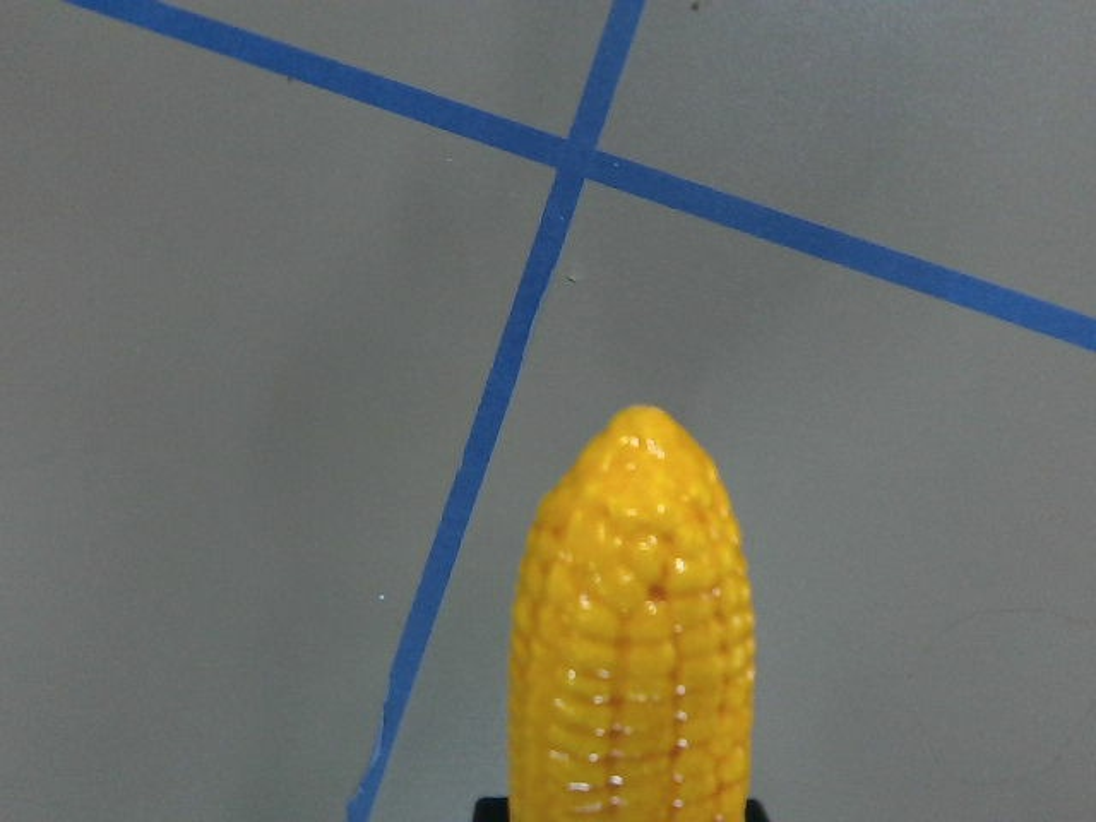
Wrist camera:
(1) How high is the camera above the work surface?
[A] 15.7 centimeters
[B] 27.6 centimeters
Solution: B
